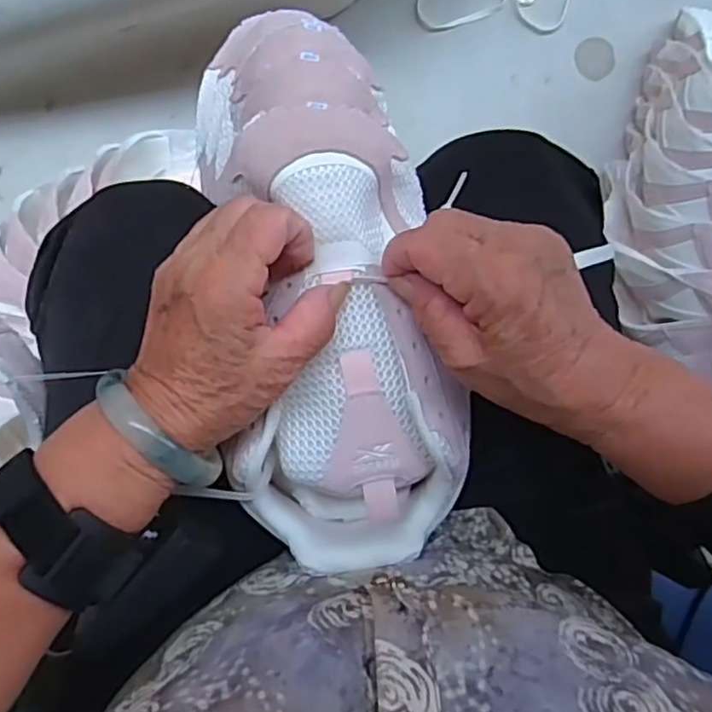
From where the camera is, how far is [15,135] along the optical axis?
0.757 m

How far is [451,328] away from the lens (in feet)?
0.945

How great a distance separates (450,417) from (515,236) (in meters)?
0.094

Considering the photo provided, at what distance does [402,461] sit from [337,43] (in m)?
0.227

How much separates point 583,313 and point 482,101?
58.0 centimetres

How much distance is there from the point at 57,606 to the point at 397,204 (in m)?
0.238

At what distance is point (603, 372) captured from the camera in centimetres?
27.5

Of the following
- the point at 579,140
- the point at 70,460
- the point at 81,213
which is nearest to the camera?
the point at 70,460

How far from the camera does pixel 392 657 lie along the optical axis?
0.247 meters

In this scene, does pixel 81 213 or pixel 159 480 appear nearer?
pixel 159 480

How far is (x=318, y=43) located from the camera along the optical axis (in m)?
0.347

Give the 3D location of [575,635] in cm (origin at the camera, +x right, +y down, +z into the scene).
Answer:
(8.2, 10.3, 26.7)

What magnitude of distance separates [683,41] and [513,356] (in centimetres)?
63.4

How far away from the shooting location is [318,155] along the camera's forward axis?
1.014 ft

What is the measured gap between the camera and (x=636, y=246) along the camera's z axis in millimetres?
710

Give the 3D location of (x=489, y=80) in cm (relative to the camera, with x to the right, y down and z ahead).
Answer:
(15.7, -33.1, 77.9)

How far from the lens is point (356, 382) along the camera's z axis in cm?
31.9

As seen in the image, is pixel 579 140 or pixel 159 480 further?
pixel 579 140

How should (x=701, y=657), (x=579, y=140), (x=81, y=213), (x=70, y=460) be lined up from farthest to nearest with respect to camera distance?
(x=579, y=140) > (x=701, y=657) > (x=81, y=213) > (x=70, y=460)

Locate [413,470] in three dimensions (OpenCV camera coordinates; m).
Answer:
(0.027, 0.053, 0.329)

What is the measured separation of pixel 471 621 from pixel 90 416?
0.567ft

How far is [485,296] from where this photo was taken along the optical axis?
0.264 metres
